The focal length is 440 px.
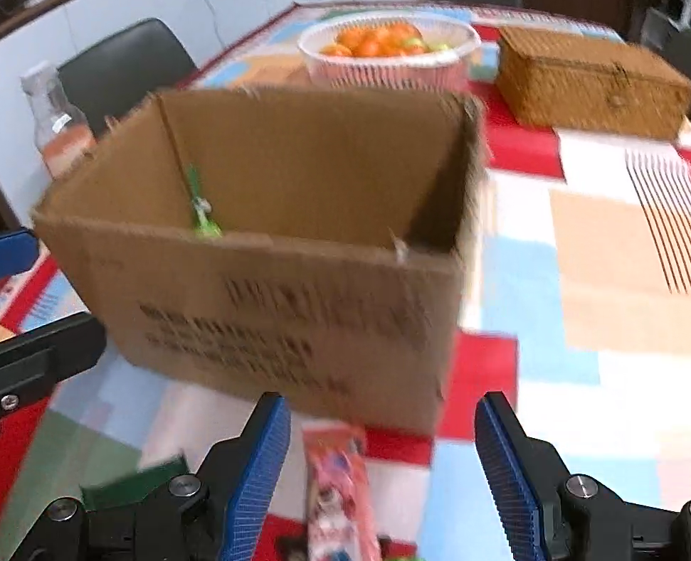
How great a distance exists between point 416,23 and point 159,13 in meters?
1.027

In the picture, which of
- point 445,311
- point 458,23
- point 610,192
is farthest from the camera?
point 458,23

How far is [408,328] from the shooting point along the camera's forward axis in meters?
0.165

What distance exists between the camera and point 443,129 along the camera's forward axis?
25.0cm

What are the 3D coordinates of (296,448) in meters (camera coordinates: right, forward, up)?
(-0.032, 0.259, -0.104)

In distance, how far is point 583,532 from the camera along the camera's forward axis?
61 mm

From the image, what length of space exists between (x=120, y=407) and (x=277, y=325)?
0.184 meters

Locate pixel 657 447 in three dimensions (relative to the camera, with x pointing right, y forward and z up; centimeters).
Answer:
(20.3, 21.9, -11.1)

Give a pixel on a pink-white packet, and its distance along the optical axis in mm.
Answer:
(341, 526), 201 mm

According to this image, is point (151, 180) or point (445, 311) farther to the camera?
point (151, 180)

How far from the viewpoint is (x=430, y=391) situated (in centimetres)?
20.0

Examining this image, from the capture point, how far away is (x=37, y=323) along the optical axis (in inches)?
13.87

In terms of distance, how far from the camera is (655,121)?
1.442ft

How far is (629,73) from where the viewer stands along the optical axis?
1.324 ft

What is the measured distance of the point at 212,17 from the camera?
144.5cm

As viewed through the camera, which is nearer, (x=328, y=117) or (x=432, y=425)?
(x=432, y=425)

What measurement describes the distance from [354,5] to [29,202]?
98.8 centimetres
